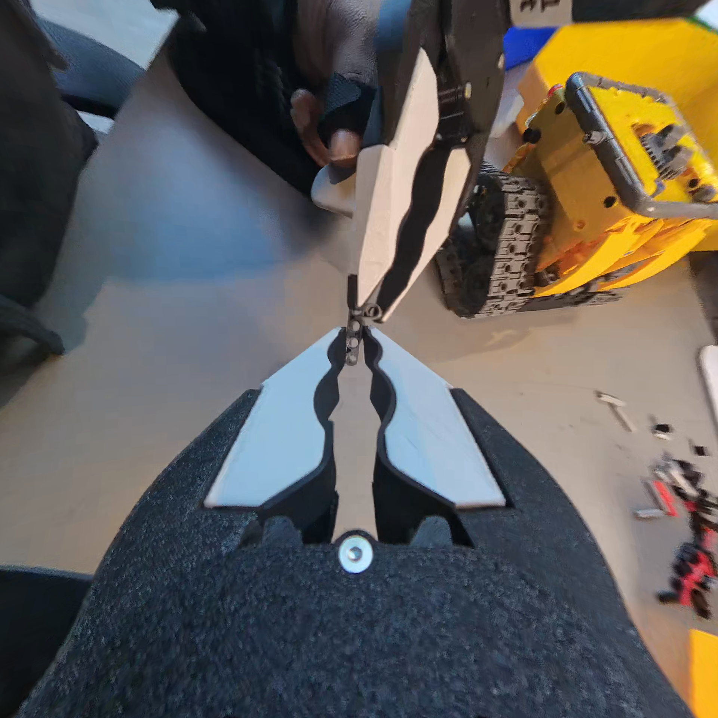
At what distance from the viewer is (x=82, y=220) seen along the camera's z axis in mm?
177

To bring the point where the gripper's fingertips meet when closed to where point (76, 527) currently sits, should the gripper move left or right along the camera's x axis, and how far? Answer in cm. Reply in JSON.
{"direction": "left", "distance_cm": 12.8}

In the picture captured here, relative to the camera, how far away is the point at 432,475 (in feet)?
0.227

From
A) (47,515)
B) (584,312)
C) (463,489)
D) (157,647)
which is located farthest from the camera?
(584,312)

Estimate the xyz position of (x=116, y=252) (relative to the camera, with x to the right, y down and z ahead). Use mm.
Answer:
(-143, -62, 177)

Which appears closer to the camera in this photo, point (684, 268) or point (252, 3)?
point (252, 3)

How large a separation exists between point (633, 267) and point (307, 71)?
26.0 cm

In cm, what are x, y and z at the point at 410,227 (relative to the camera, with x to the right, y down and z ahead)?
(2.6, -6.7, 15.4)

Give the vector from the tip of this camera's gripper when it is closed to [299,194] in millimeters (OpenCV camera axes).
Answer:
(-45, -111, 76)

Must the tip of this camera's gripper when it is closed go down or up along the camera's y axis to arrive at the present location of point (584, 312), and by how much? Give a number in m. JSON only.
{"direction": "up", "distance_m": 0.029}

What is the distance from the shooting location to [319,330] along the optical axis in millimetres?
199

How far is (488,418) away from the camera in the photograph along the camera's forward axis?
8.4cm

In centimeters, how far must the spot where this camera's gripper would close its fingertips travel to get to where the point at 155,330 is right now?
11.7

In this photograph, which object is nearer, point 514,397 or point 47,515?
point 47,515

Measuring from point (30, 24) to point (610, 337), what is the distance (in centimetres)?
42.5

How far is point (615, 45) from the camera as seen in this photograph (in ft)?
0.993

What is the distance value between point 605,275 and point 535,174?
0.323 feet

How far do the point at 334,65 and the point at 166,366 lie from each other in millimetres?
181

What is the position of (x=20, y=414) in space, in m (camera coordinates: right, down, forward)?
(-0.160, 0.026, 0.142)

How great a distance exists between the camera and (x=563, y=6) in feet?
0.429

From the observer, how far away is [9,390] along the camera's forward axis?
14.4 centimetres

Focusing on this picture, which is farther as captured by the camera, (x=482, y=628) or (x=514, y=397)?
(x=514, y=397)

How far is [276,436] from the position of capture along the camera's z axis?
78mm

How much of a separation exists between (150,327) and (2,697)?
149 millimetres

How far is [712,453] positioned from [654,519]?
0.346 feet

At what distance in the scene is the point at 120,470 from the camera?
0.482ft

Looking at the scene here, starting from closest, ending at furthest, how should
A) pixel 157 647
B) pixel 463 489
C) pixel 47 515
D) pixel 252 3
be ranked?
pixel 157 647 < pixel 463 489 < pixel 47 515 < pixel 252 3
